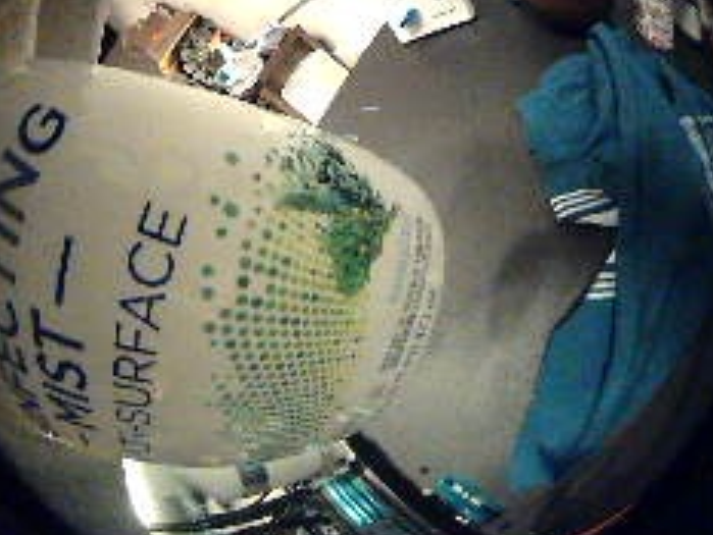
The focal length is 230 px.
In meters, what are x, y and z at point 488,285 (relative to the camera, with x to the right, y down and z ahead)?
(0.127, 0.023, 0.212)

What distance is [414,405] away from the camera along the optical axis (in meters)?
0.239

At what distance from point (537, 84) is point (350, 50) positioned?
112.3 centimetres

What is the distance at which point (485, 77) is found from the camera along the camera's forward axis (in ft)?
0.715

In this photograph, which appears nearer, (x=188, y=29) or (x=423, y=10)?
(x=423, y=10)

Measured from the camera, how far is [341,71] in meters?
0.746

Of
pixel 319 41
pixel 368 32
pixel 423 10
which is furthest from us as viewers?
pixel 319 41

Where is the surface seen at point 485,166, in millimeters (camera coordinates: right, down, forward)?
(146, -104, 221)

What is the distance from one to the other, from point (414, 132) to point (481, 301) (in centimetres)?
23.7

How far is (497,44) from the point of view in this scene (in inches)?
7.91

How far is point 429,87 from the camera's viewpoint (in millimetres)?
274

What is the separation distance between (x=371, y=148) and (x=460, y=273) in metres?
0.237

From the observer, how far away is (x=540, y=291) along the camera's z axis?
0.591 feet

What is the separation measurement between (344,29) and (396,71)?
0.800m

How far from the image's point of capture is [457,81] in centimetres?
24.4

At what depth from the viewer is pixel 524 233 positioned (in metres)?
0.193

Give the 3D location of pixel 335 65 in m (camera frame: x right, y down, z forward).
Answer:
(-0.081, -0.838, 0.720)

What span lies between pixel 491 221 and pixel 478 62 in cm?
24.6

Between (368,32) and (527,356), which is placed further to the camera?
(368,32)

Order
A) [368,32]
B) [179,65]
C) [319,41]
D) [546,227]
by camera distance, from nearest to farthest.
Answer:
1. [546,227]
2. [368,32]
3. [319,41]
4. [179,65]

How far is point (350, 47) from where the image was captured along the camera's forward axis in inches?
31.39

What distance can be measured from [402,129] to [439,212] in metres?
0.150

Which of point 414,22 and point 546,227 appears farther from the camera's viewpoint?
point 414,22
